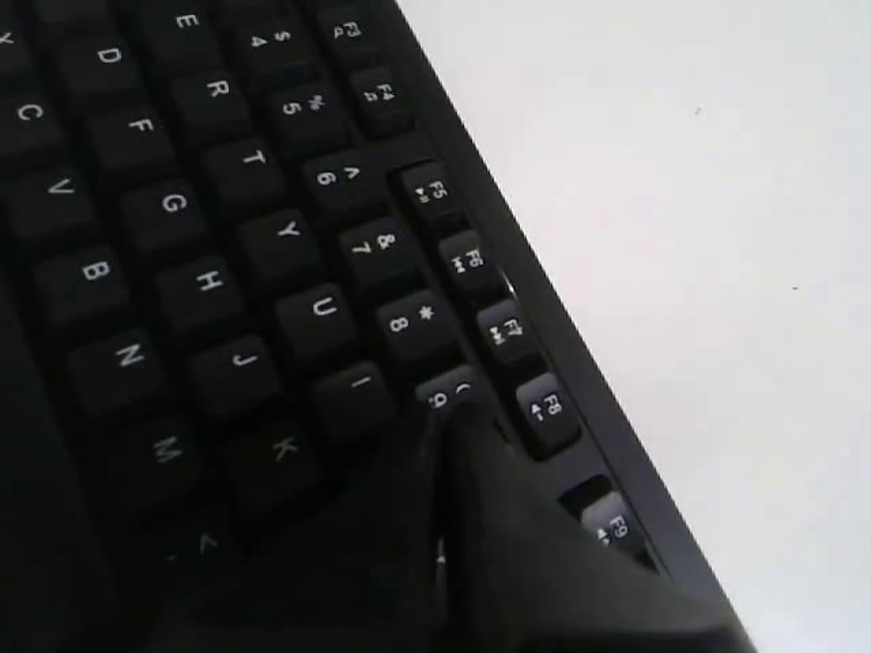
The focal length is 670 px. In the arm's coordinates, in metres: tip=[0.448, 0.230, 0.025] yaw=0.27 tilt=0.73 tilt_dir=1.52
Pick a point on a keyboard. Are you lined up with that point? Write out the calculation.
Keyboard: pixel (264, 248)
Spot straight below the gripper: (414, 492)
Error right in the picture ≈ -0.034 m
Error up in the picture ≈ 0.050 m
Picture right, in the arm's axes = (cos(yaw), sin(yaw)) = (cos(0.27), sin(0.27)) = (0.964, 0.267)
Picture up, in the arm's axes = (-sin(yaw), cos(yaw)) = (-0.267, 0.964)
Move = error right × picture right + error up × picture up = -0.034 × (0.964, 0.267) + 0.050 × (-0.267, 0.964) = (-0.046, 0.039) m
New position = tip + move = (0.448, 0.230) + (-0.046, 0.039) = (0.402, 0.269) m
Length of the move = √((-0.046)² + 0.039²) = 0.060 m
Lined up (within 0.02 m)? 0.060 ≥ 0.02, so no
